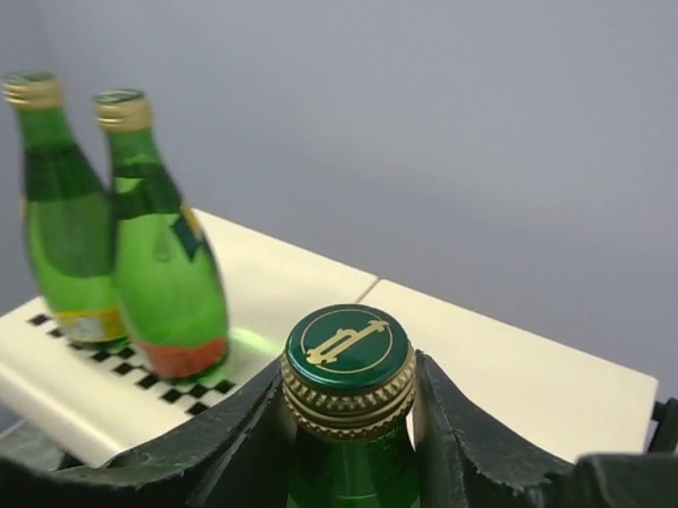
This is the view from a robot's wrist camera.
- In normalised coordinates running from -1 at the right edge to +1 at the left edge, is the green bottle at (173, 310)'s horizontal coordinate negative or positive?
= positive
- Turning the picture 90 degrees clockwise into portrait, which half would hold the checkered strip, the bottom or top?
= top
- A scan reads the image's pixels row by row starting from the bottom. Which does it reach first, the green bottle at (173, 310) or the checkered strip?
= the checkered strip
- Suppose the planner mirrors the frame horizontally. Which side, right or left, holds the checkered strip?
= right
